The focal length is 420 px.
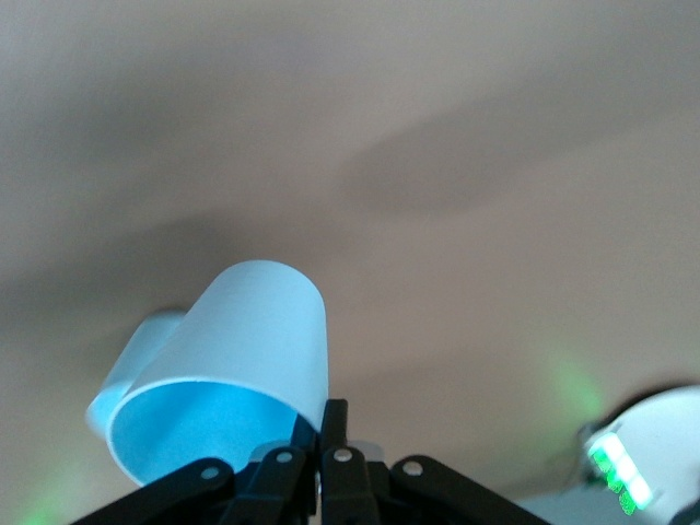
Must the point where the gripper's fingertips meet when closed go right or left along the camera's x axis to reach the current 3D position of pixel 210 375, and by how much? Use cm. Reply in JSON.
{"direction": "left", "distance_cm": 3.1}

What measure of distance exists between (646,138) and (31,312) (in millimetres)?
504

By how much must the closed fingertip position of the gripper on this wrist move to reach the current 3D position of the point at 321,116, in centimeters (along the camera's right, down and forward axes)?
(-1.0, -15.7, 11.3)

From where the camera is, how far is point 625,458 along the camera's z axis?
1.669ft

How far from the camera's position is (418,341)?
420 millimetres

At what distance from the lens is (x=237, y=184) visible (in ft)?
0.987

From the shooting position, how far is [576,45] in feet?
0.863

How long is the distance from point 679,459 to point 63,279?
63.8cm

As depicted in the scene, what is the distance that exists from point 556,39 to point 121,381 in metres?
0.360

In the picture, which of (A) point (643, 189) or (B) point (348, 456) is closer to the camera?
(B) point (348, 456)

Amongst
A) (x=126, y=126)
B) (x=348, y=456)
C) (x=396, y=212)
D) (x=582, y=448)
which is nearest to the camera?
(x=348, y=456)

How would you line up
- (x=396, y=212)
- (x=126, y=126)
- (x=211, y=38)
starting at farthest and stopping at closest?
1. (x=396, y=212)
2. (x=126, y=126)
3. (x=211, y=38)

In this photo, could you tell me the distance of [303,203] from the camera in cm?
31.5

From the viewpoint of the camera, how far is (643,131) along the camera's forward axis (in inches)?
11.93

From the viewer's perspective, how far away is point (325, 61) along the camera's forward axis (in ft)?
0.842

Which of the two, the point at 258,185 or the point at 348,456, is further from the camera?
the point at 258,185

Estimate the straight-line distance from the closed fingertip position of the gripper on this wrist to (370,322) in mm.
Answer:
235

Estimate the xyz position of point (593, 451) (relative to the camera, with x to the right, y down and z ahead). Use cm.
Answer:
(32.0, 24.9, 55.7)

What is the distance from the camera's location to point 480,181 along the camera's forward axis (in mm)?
316

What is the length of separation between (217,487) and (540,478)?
2.238 feet

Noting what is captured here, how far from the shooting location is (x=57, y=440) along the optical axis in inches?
17.92

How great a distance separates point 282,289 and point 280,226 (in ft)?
0.500

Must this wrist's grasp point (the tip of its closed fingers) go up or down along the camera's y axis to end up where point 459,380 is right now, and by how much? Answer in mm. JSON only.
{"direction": "down", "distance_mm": 68}

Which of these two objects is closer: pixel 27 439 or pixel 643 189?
pixel 643 189

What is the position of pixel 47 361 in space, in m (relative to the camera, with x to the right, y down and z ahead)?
(-0.281, 0.089, 0.385)

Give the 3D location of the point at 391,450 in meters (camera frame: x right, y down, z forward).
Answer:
(0.049, 0.237, 0.538)

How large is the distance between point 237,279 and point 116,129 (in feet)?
0.543
